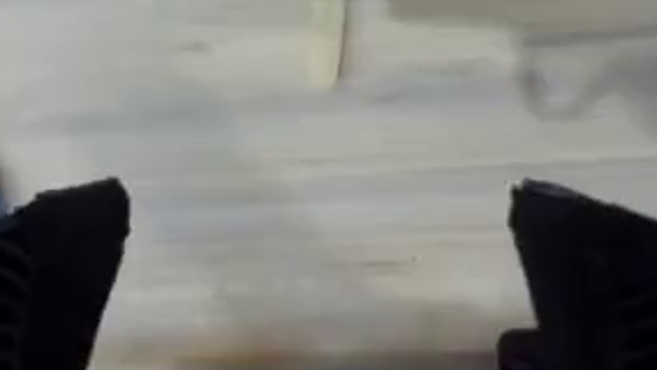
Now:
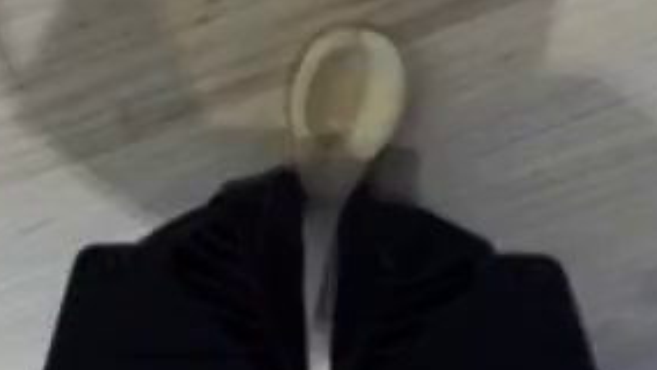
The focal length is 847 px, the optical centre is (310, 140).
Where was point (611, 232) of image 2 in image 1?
out of view
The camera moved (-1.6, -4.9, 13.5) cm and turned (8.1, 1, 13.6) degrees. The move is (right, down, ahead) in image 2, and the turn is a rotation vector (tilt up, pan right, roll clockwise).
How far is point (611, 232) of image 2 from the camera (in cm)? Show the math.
In image 1: out of view, so can't triangulate
Depth by eye ~ 21.0 cm
